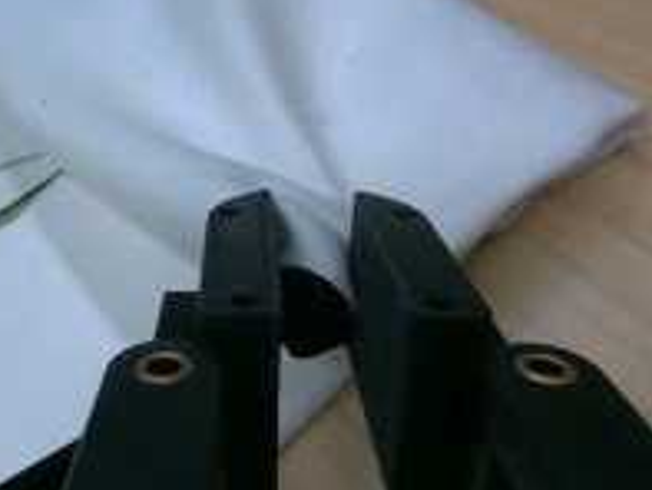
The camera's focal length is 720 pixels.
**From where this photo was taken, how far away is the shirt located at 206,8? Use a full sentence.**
The shirt located at 206,8 appears at a camera distance of 6.3 in.

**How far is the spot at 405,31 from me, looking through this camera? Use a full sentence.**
From where the picture was taken, the spot at 405,31 is about 6.0 in away.

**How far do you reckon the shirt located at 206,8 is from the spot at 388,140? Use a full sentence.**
As the crow flies, the shirt located at 206,8 to the spot at 388,140 is 2.3 in.

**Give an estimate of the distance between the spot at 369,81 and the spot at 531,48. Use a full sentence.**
Taking depth into account, the spot at 369,81 and the spot at 531,48 are 1.3 in apart.

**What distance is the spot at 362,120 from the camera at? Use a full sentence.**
The estimated depth of the spot at 362,120 from the camera is 5.4 in.

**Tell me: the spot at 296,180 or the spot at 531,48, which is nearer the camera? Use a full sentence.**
Of the spot at 296,180 and the spot at 531,48, the camera is closer to the spot at 296,180.

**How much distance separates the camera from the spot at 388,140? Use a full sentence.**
The distance from the camera to the spot at 388,140 is 5.3 in.

